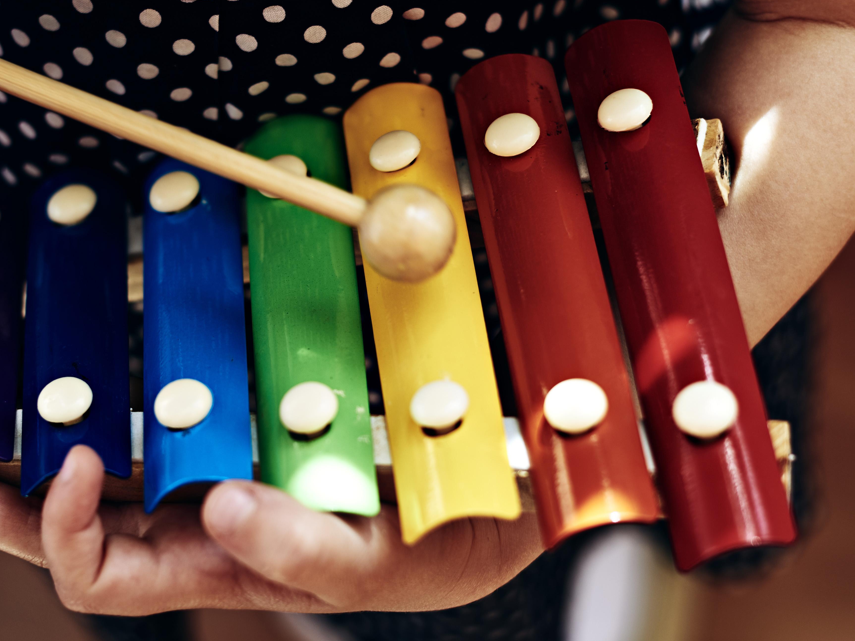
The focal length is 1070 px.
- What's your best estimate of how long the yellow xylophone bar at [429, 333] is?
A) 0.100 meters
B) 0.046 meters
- A)
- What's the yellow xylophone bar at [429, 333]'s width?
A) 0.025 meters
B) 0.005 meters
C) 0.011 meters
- A)
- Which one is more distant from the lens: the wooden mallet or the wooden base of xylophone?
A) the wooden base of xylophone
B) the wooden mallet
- A)
